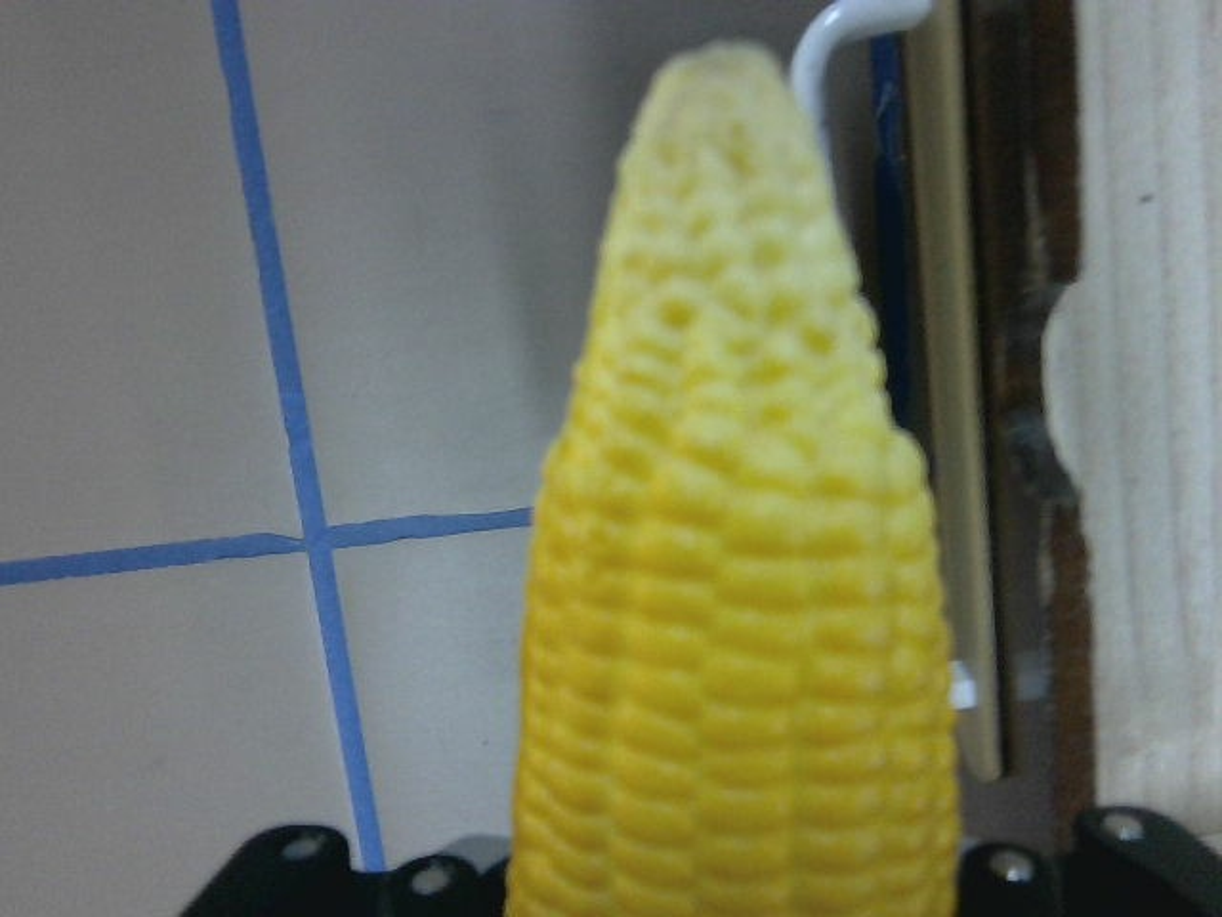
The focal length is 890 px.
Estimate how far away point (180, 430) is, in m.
0.358
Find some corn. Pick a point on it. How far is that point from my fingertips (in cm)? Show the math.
Where the fingertips would meet: at (684, 779), depth: about 16.0 cm
Corn: at (739, 753), depth: about 9.3 cm
Forward = object depth - fingertip depth = 9.3 - 16.0 = -6.7 cm
Right of the fingertips: about 0.1 cm
Down from the fingertips: about -2.7 cm
Total distance = sqrt(forward^2 + right^2 + down^2) = sqrt((-6.7)^2 + 0.1^2 + (-2.7)^2) = 7.2 cm
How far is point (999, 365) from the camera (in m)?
0.178
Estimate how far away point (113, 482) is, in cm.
36.0
